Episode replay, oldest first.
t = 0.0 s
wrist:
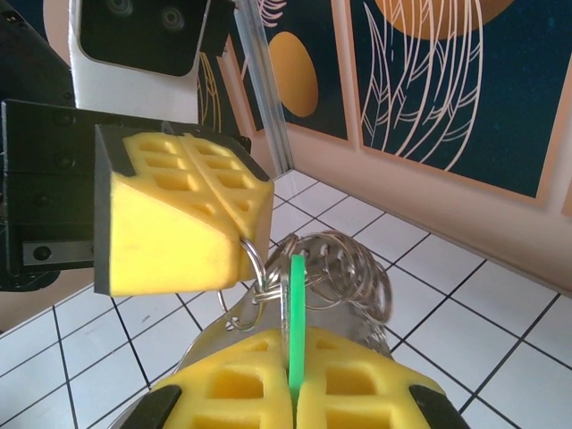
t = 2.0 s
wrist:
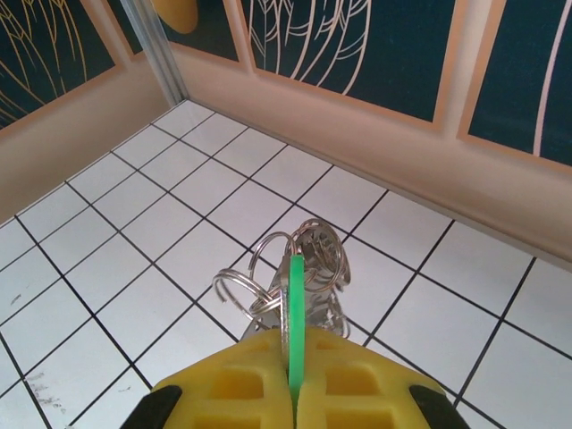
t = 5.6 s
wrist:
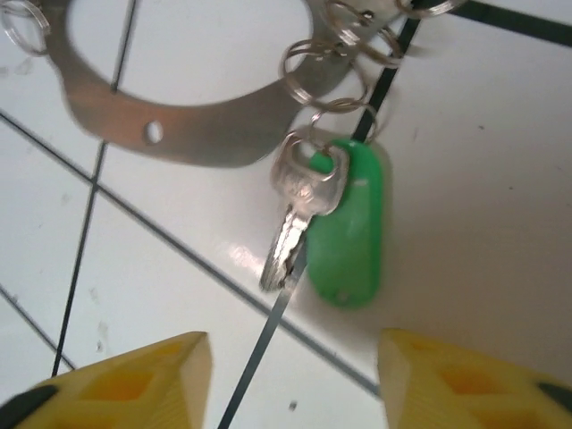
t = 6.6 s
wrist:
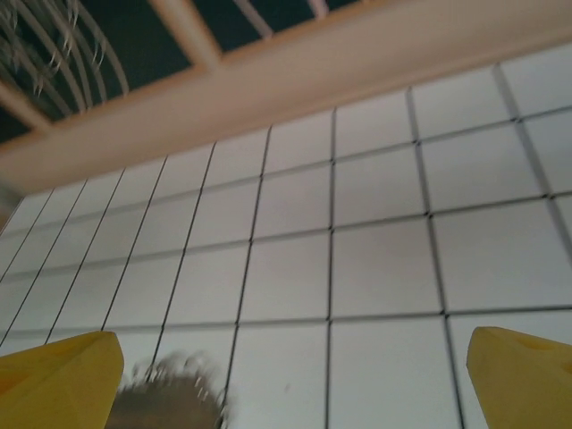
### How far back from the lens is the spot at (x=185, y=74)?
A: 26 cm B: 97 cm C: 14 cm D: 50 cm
D

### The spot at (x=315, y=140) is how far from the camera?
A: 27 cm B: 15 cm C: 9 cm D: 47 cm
D

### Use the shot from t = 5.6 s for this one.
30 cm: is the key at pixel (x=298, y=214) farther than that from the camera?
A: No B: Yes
A

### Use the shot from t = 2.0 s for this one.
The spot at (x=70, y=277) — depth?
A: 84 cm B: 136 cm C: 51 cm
C

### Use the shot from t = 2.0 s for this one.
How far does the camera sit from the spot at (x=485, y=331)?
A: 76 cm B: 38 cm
B

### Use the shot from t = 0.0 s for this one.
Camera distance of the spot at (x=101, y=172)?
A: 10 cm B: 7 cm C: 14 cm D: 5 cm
A

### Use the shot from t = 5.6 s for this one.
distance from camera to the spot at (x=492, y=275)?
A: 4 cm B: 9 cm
B

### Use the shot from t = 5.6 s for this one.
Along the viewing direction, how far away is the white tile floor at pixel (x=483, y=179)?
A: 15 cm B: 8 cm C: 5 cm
B

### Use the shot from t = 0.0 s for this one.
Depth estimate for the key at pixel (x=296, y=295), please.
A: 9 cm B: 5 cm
B

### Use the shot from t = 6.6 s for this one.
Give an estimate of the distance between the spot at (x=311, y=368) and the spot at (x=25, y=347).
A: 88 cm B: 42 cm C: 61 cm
B

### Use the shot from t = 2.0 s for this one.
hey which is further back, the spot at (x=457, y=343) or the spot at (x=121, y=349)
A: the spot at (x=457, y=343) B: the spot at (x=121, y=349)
B

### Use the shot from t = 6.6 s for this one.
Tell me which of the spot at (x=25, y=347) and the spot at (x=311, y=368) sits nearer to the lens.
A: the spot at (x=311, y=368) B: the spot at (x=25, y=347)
A

